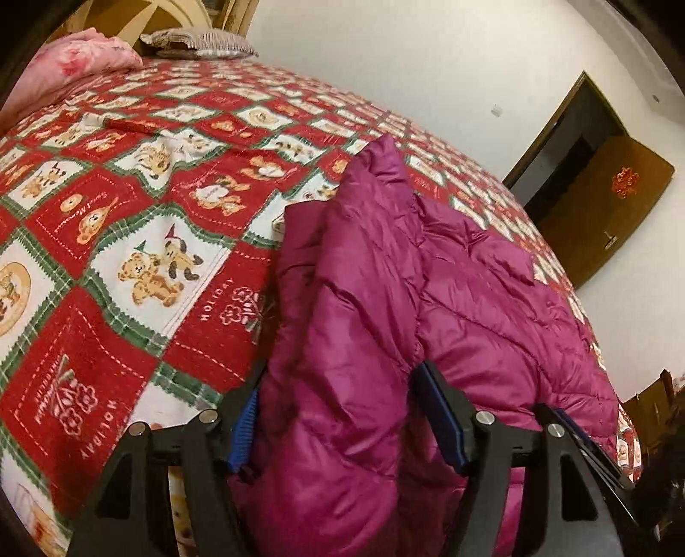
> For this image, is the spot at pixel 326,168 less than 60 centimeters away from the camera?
yep
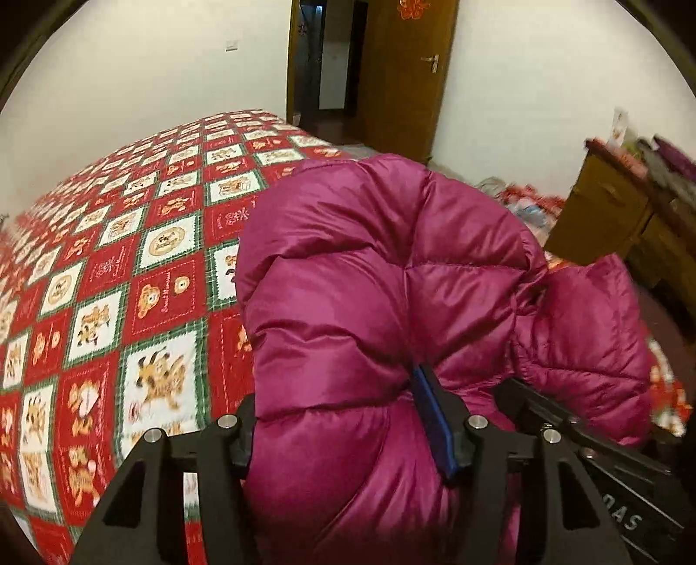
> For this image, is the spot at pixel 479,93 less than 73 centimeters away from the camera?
nope
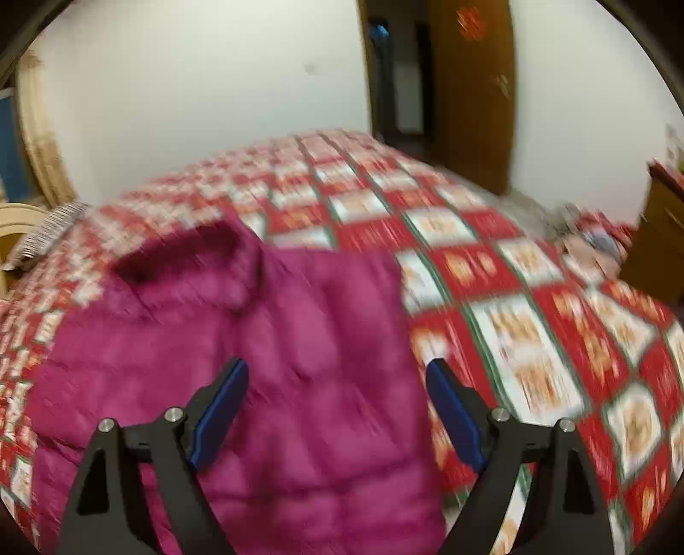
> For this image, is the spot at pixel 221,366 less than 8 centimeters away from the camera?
nope
